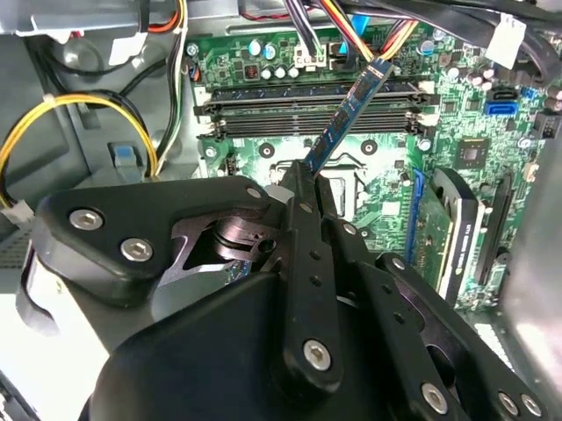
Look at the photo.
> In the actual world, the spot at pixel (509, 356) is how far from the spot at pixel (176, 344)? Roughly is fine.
12 in
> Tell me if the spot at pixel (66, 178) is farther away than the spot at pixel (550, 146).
yes
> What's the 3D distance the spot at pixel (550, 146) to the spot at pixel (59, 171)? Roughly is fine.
14 in
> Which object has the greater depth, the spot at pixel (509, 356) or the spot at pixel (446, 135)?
the spot at pixel (509, 356)
